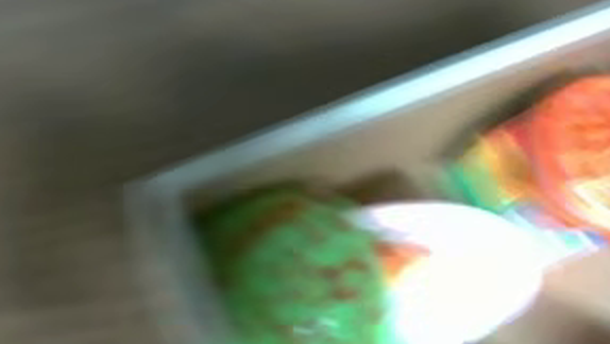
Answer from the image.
Measure how far the spot at (368, 156) and the spot at (453, 236) are from each other. Give it in centimeters. No need to be exact.
Answer: 4
Measure how far the spot at (432, 262) and the spot at (330, 81) are from each other. Give it in centimeters. No need to be exact.
Answer: 11
Measure how far the spot at (83, 224) and the spot at (236, 219) are from each other. Give it in centimeters. No need to be exact.
Answer: 10
